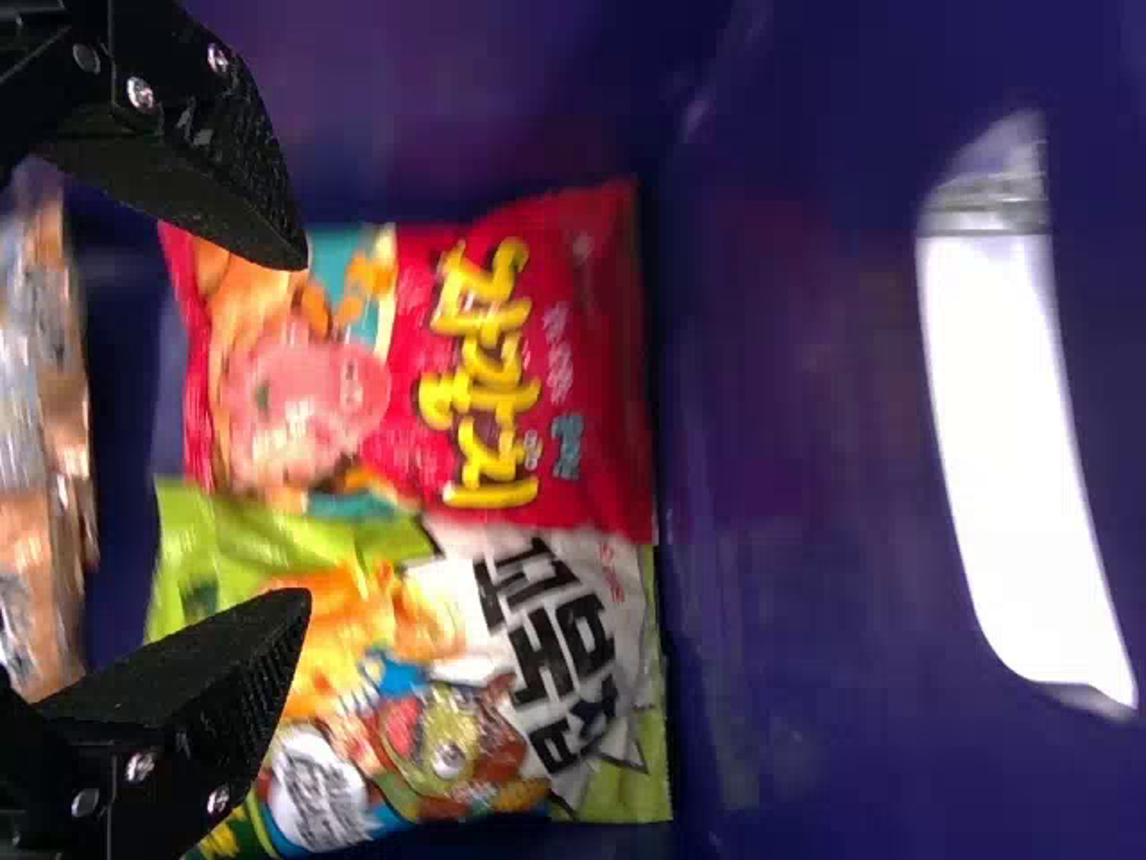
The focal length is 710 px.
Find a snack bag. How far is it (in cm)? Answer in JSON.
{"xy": [452, 371], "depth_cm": 32.7}
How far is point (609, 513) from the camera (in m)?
0.347
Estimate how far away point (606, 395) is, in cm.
33.9
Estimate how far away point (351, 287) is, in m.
0.333
